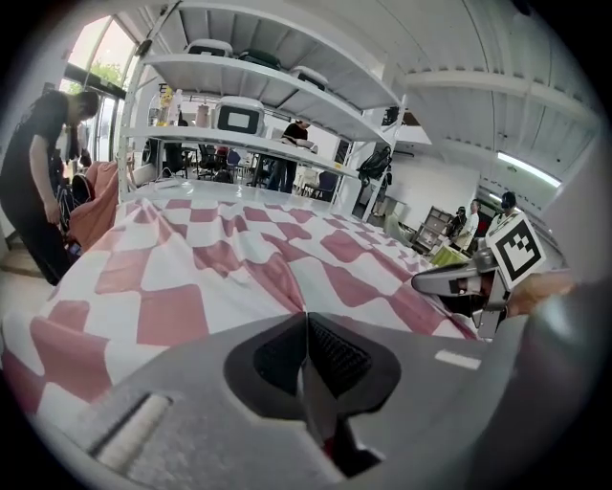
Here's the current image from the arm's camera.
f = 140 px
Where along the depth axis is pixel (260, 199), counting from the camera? I'd estimate 40.4 in.
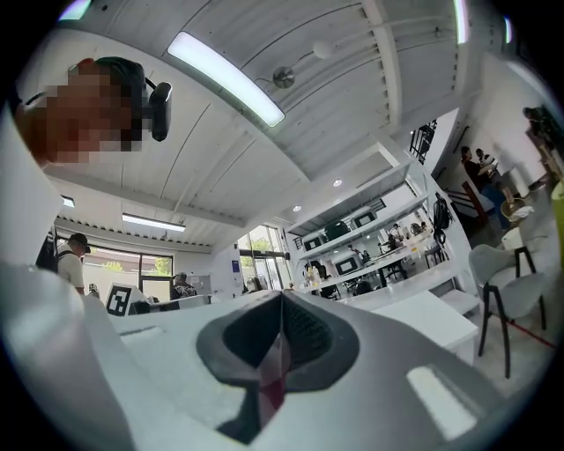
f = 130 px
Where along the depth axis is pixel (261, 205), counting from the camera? I'd estimate 119.8 in.
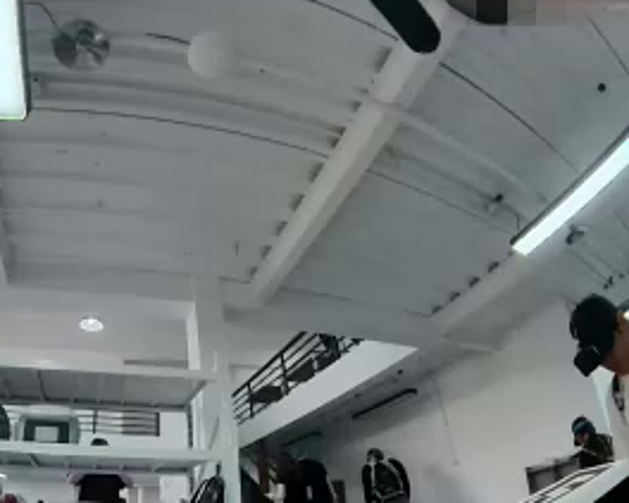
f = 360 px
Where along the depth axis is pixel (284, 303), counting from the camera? I'd estimate 122.4 in.
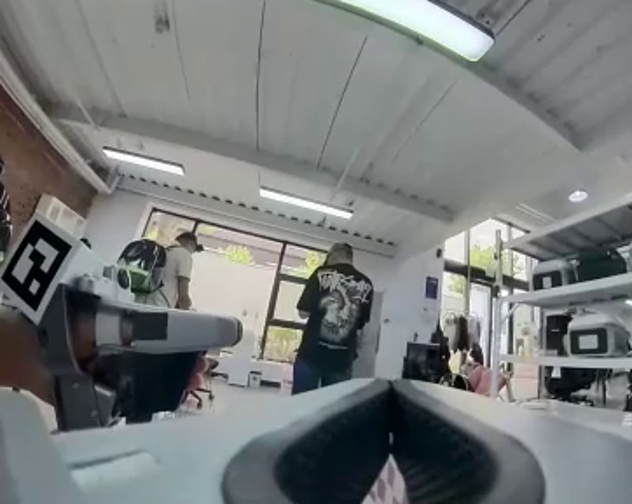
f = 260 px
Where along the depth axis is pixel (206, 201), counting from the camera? I'd estimate 194.3 in.
